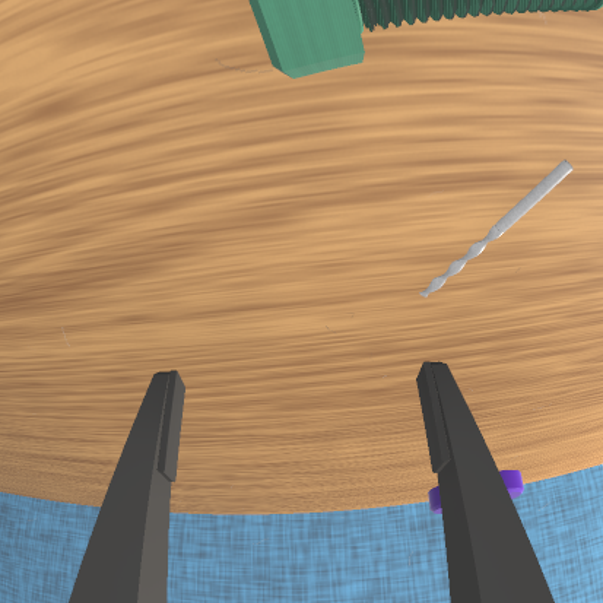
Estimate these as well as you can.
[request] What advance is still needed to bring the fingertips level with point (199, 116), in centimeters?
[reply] approximately 0.9cm
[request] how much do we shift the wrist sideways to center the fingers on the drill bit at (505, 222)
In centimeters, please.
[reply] 4.9cm right
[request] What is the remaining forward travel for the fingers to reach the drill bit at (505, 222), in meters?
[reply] approximately 0.007m
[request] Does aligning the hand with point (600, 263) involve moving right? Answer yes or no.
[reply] yes
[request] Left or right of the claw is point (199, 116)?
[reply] left
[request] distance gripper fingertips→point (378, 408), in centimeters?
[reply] approximately 6.8cm
